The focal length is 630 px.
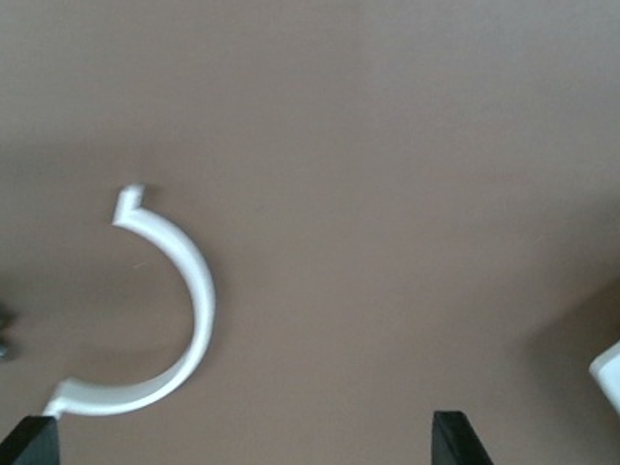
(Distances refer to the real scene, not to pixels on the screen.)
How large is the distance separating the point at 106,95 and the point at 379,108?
19.6 centimetres

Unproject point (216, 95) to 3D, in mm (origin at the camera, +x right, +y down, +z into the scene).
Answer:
(-68, -99, 446)

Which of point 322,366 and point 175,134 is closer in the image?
point 175,134

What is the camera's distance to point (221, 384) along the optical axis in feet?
1.679

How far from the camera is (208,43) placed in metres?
0.435

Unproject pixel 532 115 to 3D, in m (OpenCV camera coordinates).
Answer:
(0.165, -0.088, 0.470)

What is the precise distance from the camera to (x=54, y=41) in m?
0.426

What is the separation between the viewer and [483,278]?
50.5cm

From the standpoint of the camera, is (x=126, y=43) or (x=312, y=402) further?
(x=312, y=402)

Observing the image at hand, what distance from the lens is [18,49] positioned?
0.425 m

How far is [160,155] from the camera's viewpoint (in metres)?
0.455

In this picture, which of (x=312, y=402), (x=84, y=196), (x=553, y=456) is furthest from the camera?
(x=553, y=456)

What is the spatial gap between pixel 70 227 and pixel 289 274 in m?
0.168

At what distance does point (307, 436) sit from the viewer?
532mm

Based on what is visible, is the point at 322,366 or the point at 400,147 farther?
the point at 322,366

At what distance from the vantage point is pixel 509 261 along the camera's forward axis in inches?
19.79

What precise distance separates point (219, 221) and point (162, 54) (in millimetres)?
128

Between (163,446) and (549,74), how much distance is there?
418mm

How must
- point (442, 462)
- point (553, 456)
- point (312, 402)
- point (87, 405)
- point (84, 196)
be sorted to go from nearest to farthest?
point (442, 462)
point (84, 196)
point (87, 405)
point (312, 402)
point (553, 456)

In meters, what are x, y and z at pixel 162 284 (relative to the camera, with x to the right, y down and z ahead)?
(-0.113, 0.039, 0.484)

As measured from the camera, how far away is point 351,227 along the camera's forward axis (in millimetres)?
483

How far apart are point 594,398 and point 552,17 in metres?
0.316

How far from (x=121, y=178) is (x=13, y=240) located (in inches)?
3.72
